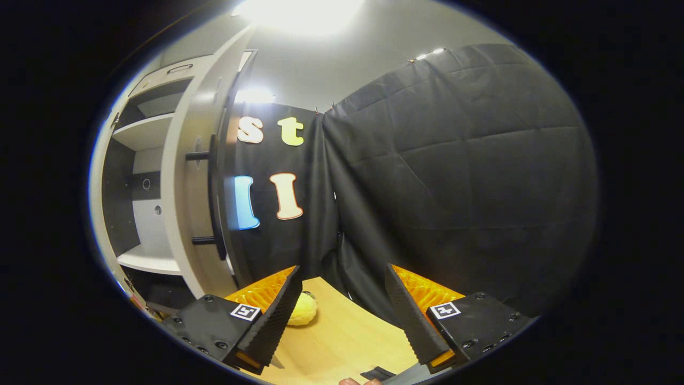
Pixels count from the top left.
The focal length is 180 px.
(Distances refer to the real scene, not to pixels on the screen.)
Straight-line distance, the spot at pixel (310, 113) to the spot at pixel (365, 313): 1.56 m.
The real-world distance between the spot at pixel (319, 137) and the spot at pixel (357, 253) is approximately 0.99 m.
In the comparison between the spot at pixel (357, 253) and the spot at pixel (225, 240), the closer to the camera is the spot at pixel (225, 240).
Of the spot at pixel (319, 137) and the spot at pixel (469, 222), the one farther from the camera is the spot at pixel (319, 137).
